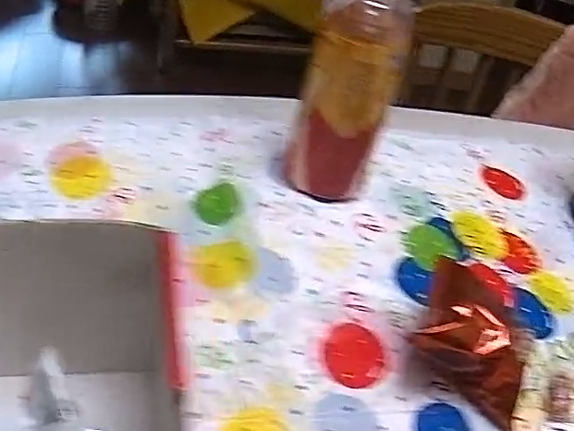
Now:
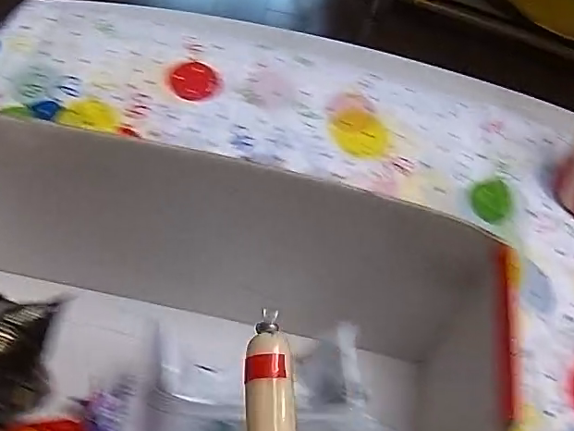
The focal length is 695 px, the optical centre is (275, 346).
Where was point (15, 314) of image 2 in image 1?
out of view
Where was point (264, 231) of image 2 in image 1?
out of view
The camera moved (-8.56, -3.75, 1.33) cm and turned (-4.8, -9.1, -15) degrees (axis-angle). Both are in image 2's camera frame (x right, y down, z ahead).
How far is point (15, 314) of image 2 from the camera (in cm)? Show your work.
Same point in image 1: out of view, so can't triangulate
Estimated depth ~ 27.5 cm
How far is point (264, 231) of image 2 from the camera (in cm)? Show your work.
Same point in image 1: out of view, so can't triangulate
Estimated depth ~ 31.7 cm
